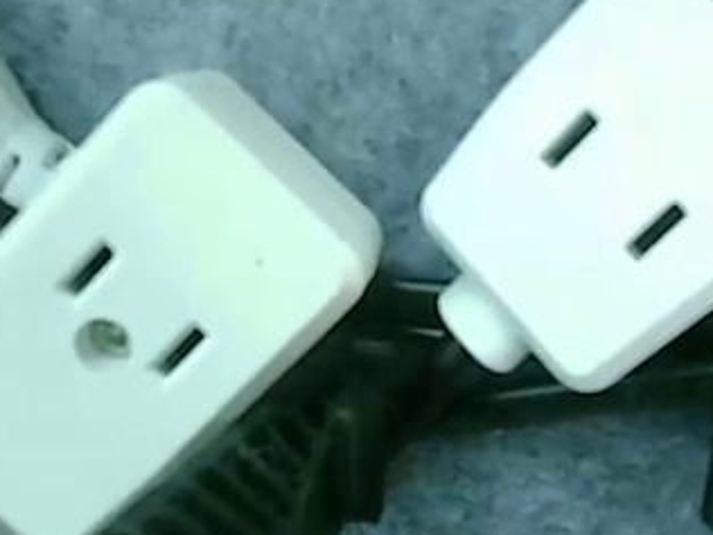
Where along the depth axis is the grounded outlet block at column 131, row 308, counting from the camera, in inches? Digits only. 5.2
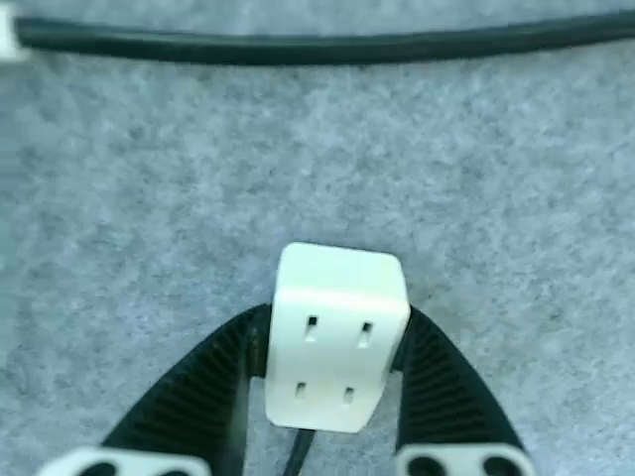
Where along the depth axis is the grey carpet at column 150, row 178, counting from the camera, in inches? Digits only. 4.9
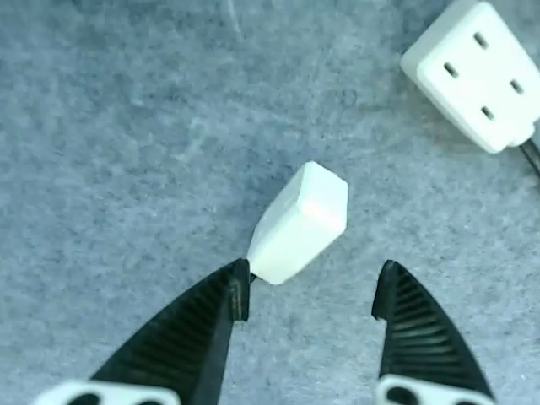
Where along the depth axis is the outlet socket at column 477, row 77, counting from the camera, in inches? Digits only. 5.1
